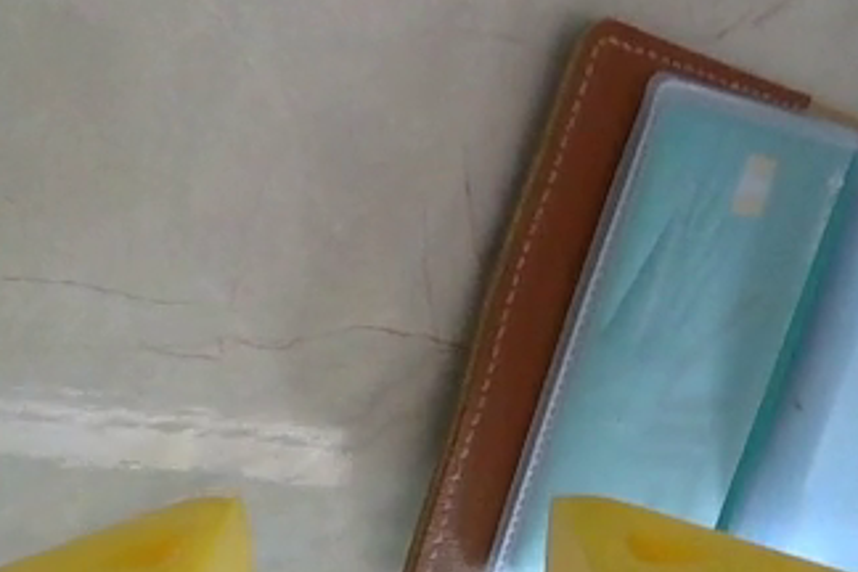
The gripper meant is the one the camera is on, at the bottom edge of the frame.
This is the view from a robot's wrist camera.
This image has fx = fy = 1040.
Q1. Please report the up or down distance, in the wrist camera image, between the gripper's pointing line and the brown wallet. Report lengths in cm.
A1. 1.4 cm up.

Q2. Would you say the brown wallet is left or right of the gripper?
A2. Right.

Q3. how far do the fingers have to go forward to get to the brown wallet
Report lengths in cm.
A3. Around 8.6 cm.

